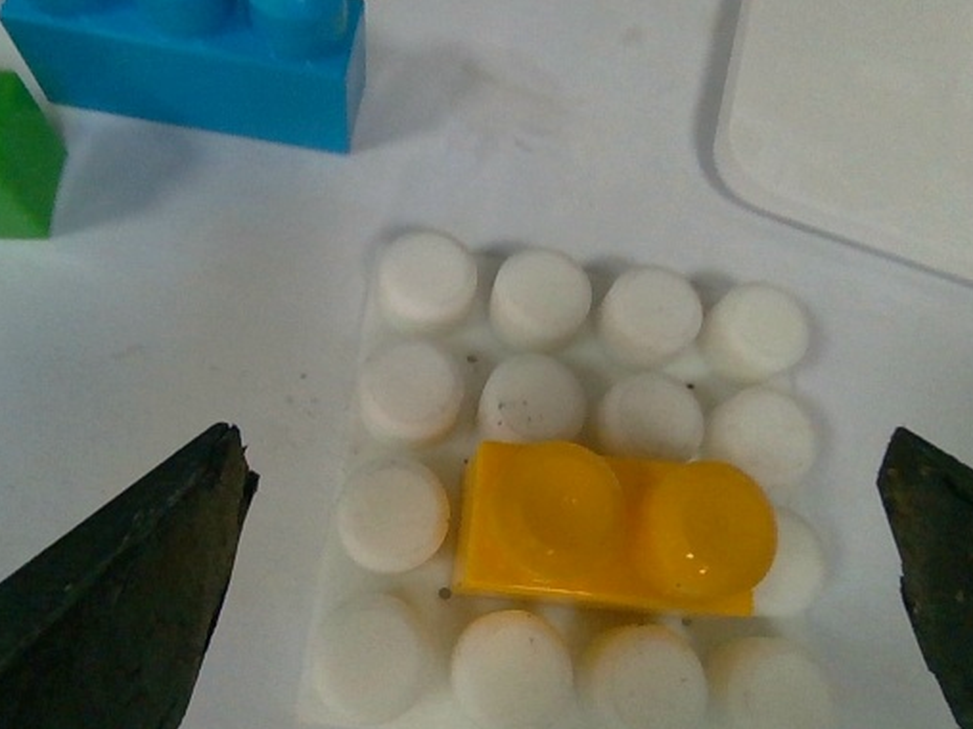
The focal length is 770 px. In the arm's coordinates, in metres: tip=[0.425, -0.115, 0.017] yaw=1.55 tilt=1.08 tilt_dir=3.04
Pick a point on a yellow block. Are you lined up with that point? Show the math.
Yellow block: pixel (615, 525)
Where the gripper would land if lowered vertically: (476, 571)
Gap right in the picture ≈ 0.026 m
Gap up in the picture ≈ 0.007 m
Picture right, in the arm's axes = (cos(yaw), sin(yaw)) = (cos(1.55), sin(1.55)) = (0.021, 1.000)
Picture up, in the arm's axes = (-sin(yaw), cos(yaw)) = (-1.000, 0.021)
Move = gap right × picture right + gap up × picture up = 0.026 × (0.021, 1.000) + 0.007 × (-1.000, 0.021) = (-0.006, 0.026) m
Target = tip + move = (0.425, -0.115) + (-0.006, 0.026) = (0.419, -0.089) m
Length of the move = √((-0.006)² + 0.026²) = 0.027 m
Lined up (within 0.02 m)? 0.027 ≥ 0.02, so no
